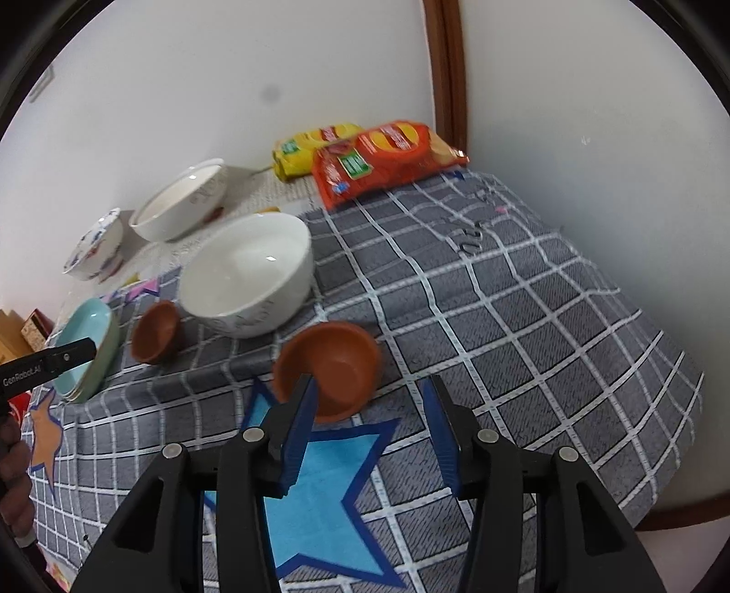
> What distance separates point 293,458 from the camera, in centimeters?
Roughly 7.5 cm from the viewpoint.
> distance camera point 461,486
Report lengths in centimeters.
6.3 cm.
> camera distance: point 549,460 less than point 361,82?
yes
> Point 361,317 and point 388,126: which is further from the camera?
Point 388,126 is farther.
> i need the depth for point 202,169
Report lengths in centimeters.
Somewhere near 41.5 cm.
